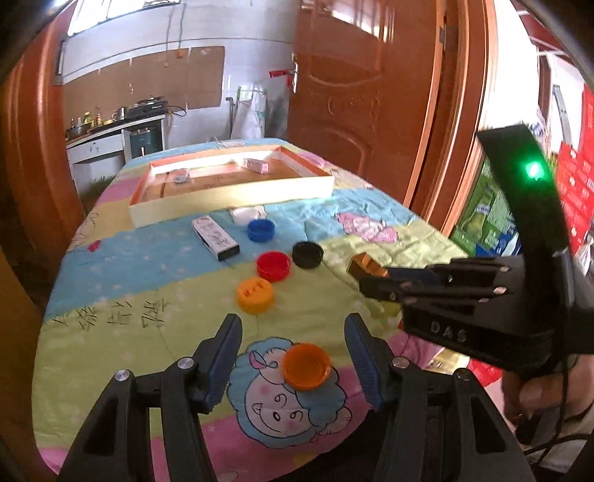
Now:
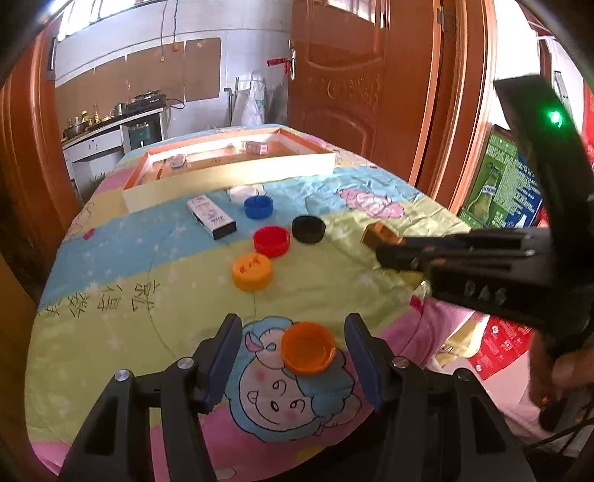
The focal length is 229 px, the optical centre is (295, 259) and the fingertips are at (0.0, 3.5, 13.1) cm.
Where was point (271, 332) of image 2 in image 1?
[273, 351]
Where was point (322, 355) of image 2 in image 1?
[318, 372]
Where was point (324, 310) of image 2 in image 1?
[321, 332]
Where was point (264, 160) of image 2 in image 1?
[266, 182]
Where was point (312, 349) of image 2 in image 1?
[309, 367]
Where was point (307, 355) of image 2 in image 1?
[305, 373]
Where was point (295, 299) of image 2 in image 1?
[295, 322]
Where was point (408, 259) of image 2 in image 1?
[388, 292]
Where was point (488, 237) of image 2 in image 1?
[464, 269]
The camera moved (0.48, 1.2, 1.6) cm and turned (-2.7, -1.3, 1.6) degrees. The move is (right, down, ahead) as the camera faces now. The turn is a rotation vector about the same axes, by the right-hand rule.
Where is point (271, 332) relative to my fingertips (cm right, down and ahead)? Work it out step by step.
Match in image 1: (273, 351)
Lens distortion: small
Corrected for the turn = (273, 351) rotated by (2.7, 1.3, -1.6) degrees = (281, 339)
Parallax in x = 281 - 271 = 10 px
Pixels from centre = 281 - 295 = -14 px
Depth = (focal length * move right - pixels from centre * move ahead) / parallax = (229 * 0.48 - (-14) * 1.6) / 10 = (109.92 - (-22.4)) / 10 = 132.32 / 10 = 13.2 cm
Right of the camera ≈ -1.4 cm
Down from the camera ≈ 4.4 cm
From the fingertips = (right, down, depth) - fingertips = (-1.4, 4.4, 13.2) - (0.0, 3.5, 13.1) = (-1.4, 0.9, 0.1) cm
Between the fingers? yes
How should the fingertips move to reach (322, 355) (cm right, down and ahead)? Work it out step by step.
Match in image 1: (318, 372)
Lens distortion: small
Corrected for the turn = (318, 372) rotated by (2.7, 1.3, -1.6) degrees = (326, 358)
Parallax in x = 326 - 322 = 4 px, too small to triangulate
Depth by eye ≈ 11.8 cm
Right of the camera ≈ 1.5 cm
Down from the camera ≈ 5.3 cm
From the fingertips = (right, down, depth) - fingertips = (1.5, 5.3, 11.8) - (0.0, 3.5, 13.1) = (1.5, 1.8, -1.3) cm
Between the fingers? maybe
